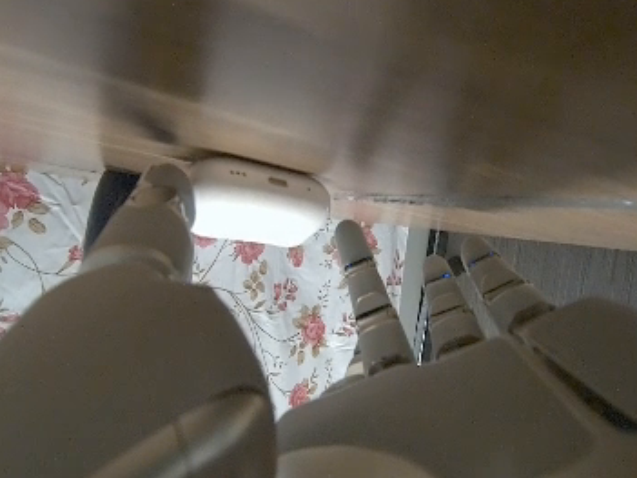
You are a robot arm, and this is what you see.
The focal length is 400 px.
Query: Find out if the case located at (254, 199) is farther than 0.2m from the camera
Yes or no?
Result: No.
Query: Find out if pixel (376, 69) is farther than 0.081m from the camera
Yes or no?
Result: No.
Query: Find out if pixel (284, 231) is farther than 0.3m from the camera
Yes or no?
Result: No.
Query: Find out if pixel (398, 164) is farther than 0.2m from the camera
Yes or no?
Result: No.
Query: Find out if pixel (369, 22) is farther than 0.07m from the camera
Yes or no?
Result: No.
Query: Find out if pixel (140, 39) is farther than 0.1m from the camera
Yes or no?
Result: No.
